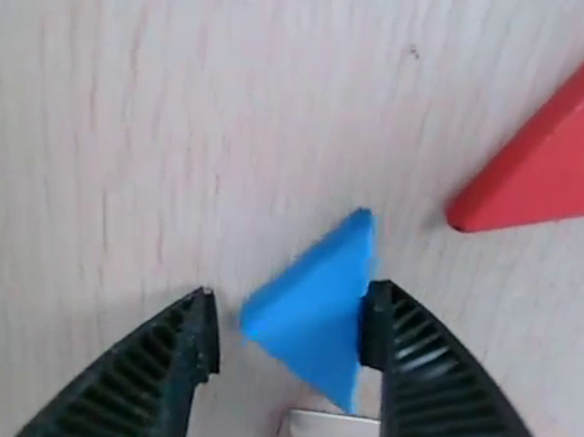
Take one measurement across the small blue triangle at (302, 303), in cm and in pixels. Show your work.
True span ≈ 2.3 cm
Endpoints: (250, 296), (361, 311)
Span in the image = √((361 - 250)² + (311 - 296)²) = 112 px
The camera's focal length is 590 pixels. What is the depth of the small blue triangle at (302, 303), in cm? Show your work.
Distance = focal length × true span / span in the image = 590 × 2.3 / 112 = 12.1 cm
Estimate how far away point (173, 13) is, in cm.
9.8
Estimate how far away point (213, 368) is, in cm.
12.5
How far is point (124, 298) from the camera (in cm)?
12.3
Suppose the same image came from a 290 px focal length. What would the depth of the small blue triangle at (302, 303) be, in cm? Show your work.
Distance = focal length × true span / span in the image = 290 × 2.3 / 112 = 6.0 cm
